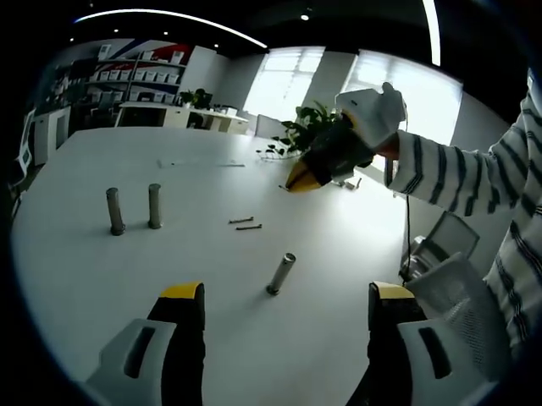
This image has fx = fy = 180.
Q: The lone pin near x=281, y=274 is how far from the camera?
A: 19.4 cm
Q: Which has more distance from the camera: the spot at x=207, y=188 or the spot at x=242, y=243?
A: The spot at x=207, y=188
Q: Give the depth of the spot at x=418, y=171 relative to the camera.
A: 20.1 cm
